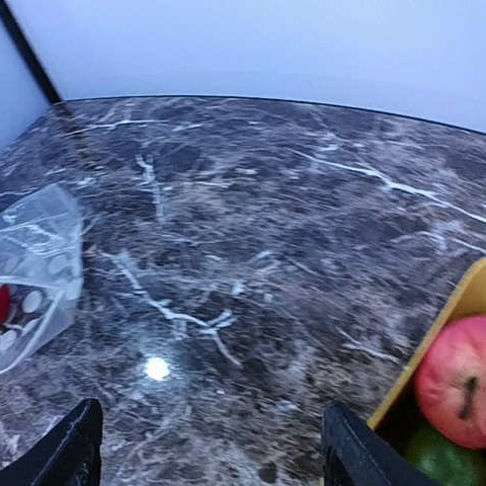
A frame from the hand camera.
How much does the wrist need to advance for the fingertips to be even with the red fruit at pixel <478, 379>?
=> Approx. 1.3 centimetres.
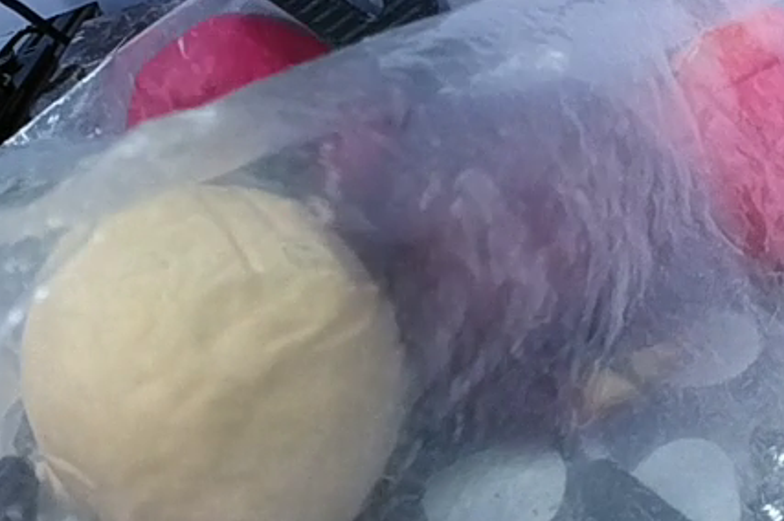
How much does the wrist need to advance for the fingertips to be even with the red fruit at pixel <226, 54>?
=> Approx. 8.7 centimetres.
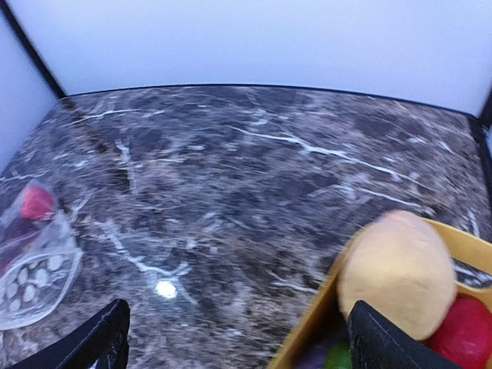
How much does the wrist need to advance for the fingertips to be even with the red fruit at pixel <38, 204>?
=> Approx. 25.3 centimetres.
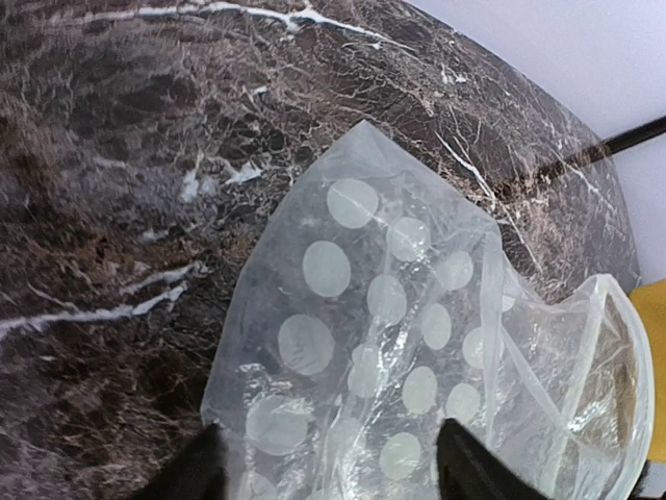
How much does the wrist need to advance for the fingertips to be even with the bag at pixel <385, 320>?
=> Approx. 10.1 centimetres.
